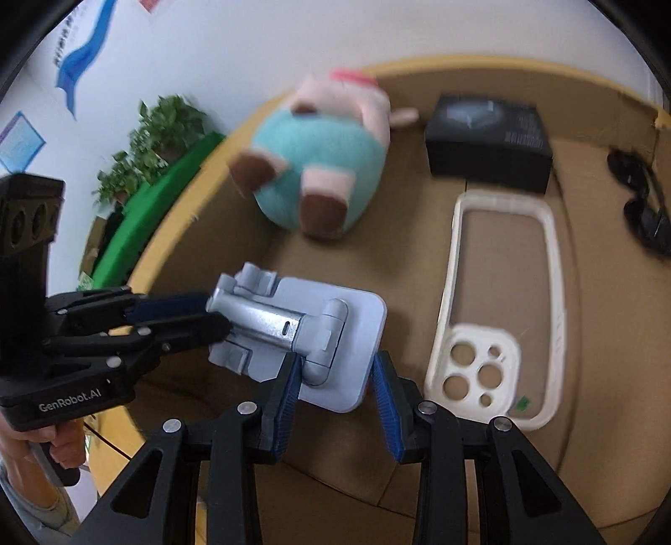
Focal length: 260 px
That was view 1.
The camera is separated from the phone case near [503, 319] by 12 cm.
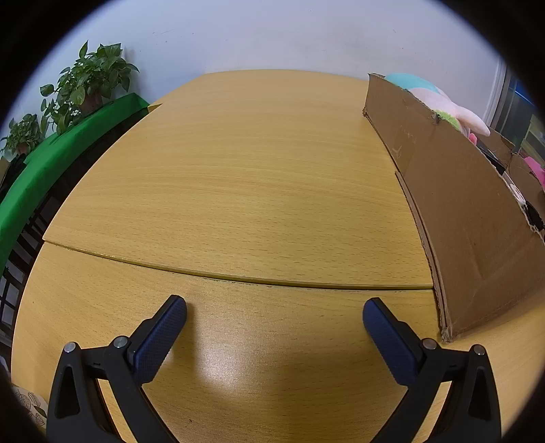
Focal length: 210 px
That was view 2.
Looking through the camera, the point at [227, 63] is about 57 cm away.
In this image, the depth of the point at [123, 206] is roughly 16 cm.
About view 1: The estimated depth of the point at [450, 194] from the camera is 18 cm.
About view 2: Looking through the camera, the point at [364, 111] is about 28 cm away.
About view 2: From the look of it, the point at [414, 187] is 15 cm from the camera.
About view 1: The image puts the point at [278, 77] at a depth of 62 cm.
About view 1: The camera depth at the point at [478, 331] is 13 cm.
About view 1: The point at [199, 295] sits 15 cm from the camera.
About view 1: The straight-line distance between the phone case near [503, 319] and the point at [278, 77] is 92 cm.
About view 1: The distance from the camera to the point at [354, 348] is 12 cm.
